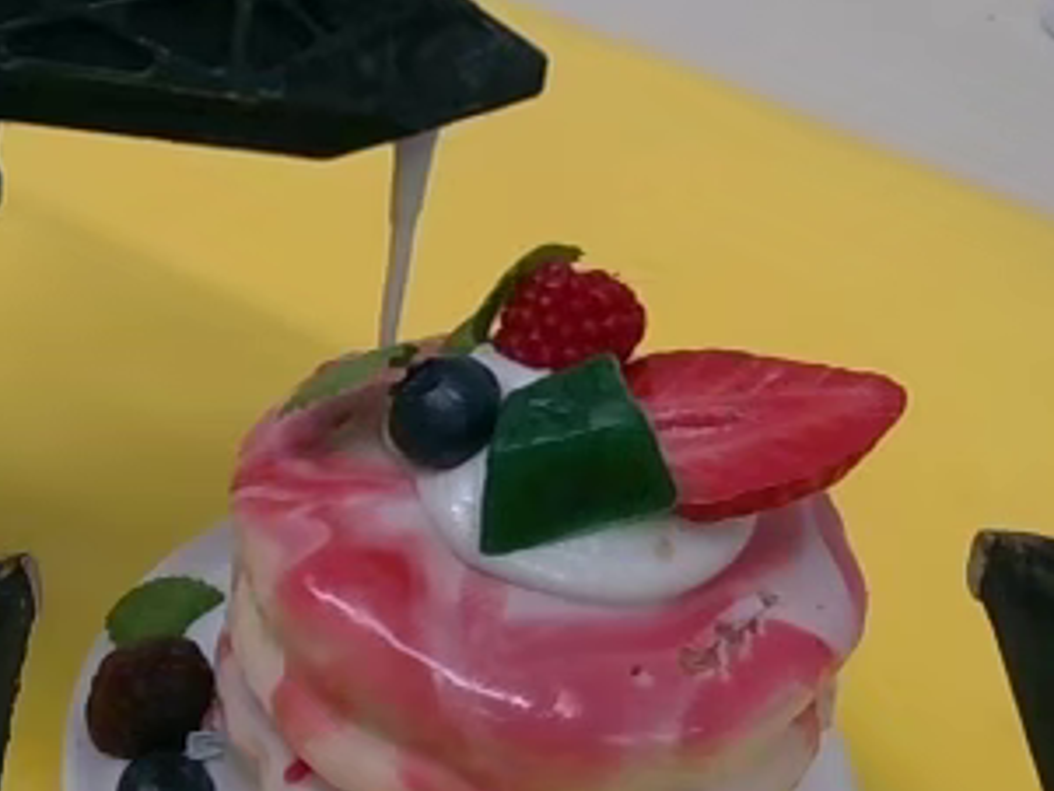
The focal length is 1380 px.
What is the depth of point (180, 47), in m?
0.17
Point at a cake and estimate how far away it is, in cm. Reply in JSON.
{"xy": [541, 642], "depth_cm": 15.7}
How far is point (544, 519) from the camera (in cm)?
16.1
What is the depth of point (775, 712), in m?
0.16
